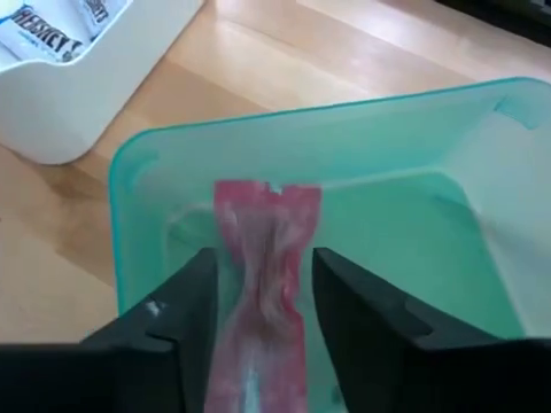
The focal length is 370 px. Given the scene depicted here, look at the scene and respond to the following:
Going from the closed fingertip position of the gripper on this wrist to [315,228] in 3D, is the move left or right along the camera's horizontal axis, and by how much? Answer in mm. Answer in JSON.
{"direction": "right", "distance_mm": 20}

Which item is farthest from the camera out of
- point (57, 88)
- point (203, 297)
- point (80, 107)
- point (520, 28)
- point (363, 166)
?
point (520, 28)

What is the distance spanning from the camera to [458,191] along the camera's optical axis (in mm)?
216

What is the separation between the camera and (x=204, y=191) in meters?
0.186

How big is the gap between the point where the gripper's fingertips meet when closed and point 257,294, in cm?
6.6

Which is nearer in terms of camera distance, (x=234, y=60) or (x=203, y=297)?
(x=203, y=297)

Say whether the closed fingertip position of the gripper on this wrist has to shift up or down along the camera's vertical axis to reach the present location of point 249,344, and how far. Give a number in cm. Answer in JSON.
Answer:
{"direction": "down", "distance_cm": 4.3}

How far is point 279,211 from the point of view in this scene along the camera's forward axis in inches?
7.17

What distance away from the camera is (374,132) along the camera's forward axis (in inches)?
6.77

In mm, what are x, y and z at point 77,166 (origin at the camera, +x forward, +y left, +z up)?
(197, 110, 22)

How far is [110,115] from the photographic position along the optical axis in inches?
7.96

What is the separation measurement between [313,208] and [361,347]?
0.120 metres

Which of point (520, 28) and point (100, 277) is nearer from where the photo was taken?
point (100, 277)

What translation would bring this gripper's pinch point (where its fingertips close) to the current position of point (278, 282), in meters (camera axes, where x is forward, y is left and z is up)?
(0.064, -0.001, -0.017)

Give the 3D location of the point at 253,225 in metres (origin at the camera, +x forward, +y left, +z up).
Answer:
(0.179, 0.011, -0.009)

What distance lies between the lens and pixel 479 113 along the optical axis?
17.3cm

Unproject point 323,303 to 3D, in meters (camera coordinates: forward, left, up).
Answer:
(0.100, -0.012, -0.026)

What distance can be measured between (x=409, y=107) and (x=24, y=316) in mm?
199

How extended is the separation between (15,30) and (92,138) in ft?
0.289

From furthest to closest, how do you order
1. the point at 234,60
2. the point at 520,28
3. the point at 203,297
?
1. the point at 520,28
2. the point at 234,60
3. the point at 203,297

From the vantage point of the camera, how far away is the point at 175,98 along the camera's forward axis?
0.220 meters

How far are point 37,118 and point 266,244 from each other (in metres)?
0.117

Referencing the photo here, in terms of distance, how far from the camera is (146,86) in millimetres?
221

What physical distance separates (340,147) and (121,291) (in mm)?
114

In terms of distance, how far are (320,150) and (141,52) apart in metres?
0.115

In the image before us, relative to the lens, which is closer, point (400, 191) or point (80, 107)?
point (80, 107)

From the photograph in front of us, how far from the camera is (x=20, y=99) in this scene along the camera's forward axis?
137mm
